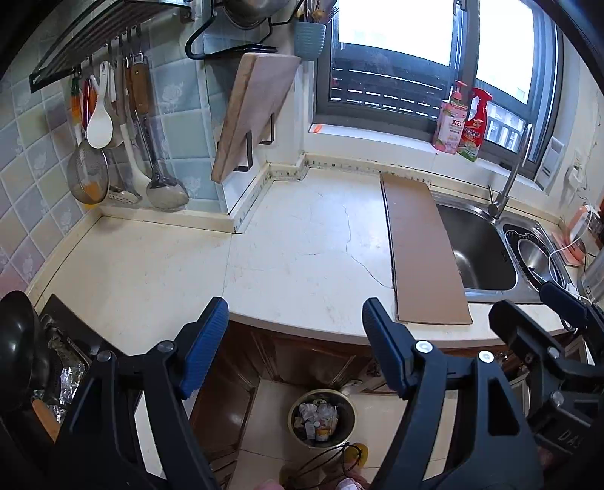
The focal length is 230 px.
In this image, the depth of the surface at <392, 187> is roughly 68.1 cm.
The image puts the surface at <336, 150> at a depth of 73.5 cm.
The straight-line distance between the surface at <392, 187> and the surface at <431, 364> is 69.7 cm.
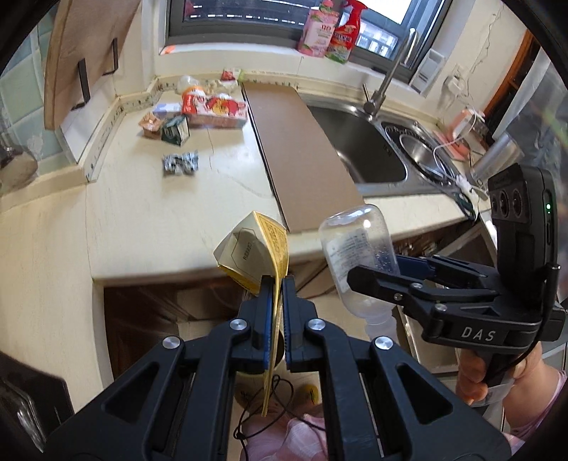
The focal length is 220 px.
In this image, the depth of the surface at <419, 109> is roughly 87.2 cm.
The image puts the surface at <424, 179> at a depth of 57.0 cm.
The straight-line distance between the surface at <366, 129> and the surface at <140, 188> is 72.9 cm.
